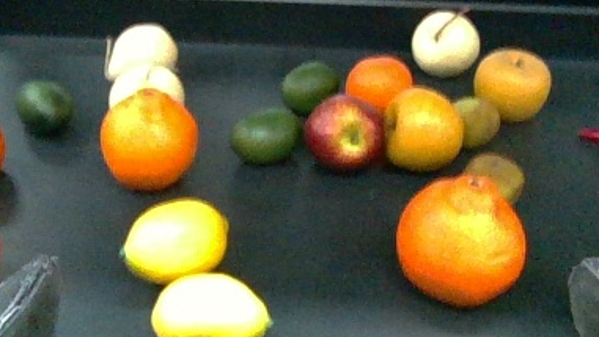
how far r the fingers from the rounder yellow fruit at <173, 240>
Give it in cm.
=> 42.4
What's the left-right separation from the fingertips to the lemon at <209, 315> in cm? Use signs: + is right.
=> -4.5
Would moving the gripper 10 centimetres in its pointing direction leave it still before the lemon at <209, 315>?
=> yes
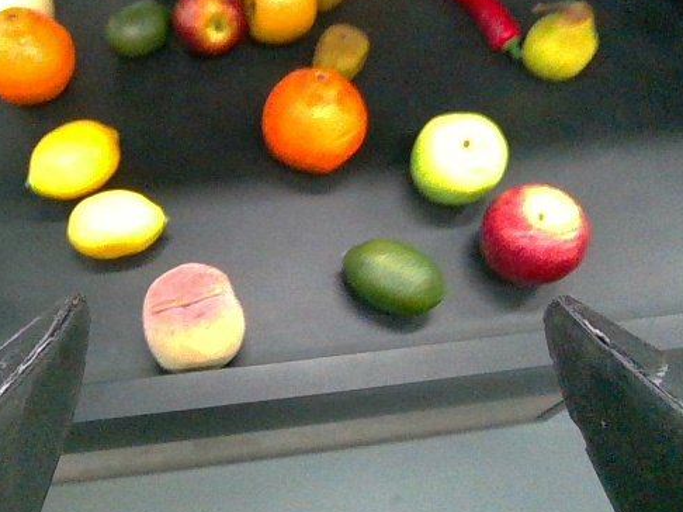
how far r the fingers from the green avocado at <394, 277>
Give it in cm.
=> 32.8
